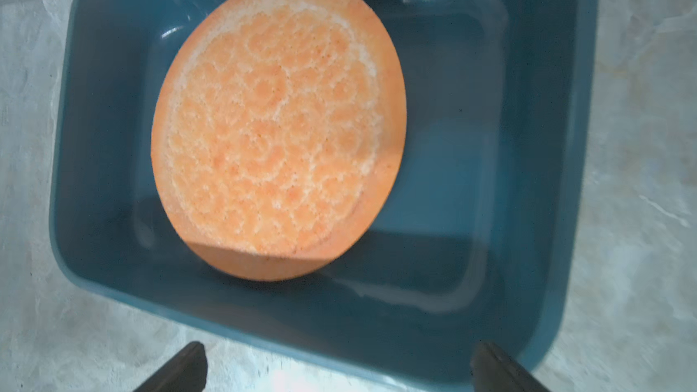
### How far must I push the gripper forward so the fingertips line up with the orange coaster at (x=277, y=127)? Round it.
about 6 inches

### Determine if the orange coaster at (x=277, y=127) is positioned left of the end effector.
yes

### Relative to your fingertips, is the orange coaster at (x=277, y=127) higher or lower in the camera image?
higher

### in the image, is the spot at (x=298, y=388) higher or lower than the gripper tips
lower

